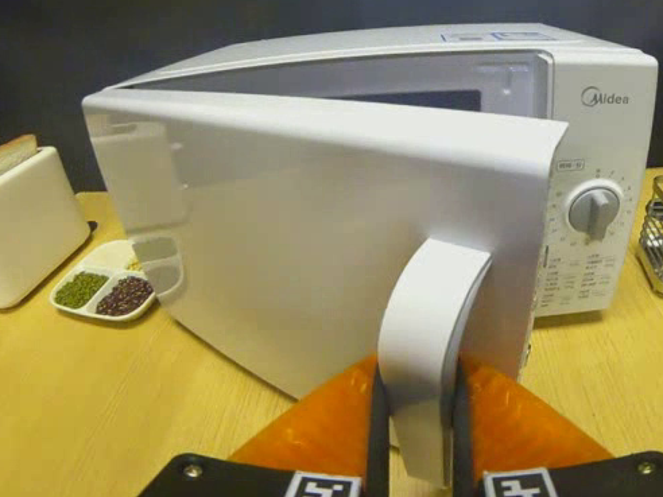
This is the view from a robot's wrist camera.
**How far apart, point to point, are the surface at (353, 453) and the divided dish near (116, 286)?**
Around 477 mm

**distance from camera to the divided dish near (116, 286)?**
Around 491 mm

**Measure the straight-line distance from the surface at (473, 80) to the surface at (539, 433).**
Around 209 mm

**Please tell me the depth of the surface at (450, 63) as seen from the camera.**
Around 218 mm

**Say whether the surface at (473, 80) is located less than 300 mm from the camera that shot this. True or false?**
True

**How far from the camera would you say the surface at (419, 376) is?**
Around 120 mm

